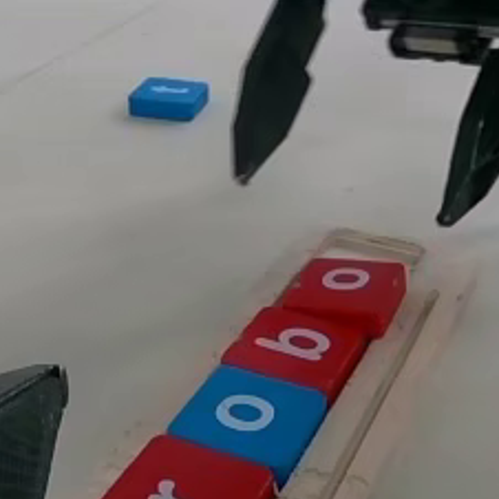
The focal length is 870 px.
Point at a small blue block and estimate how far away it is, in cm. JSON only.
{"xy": [168, 98], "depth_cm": 40.3}
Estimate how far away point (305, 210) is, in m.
0.335
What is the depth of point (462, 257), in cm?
29.2
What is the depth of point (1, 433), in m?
0.081
